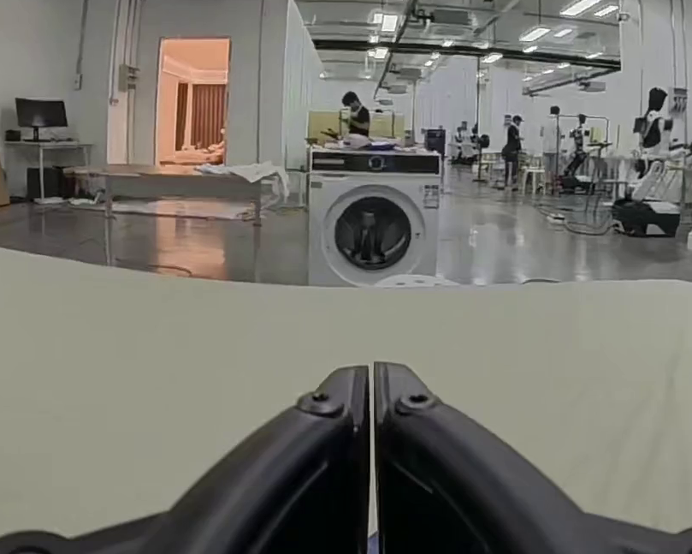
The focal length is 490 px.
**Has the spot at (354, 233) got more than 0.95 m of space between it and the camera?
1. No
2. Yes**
2. Yes

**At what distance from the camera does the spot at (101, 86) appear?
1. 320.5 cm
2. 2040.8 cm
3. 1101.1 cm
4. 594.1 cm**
4. 594.1 cm

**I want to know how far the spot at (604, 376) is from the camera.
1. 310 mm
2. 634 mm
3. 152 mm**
2. 634 mm

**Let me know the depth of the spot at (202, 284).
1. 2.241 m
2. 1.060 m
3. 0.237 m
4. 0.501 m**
2. 1.060 m

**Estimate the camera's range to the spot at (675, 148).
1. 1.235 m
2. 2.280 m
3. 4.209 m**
3. 4.209 m

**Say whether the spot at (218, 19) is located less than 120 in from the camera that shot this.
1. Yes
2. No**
2. No

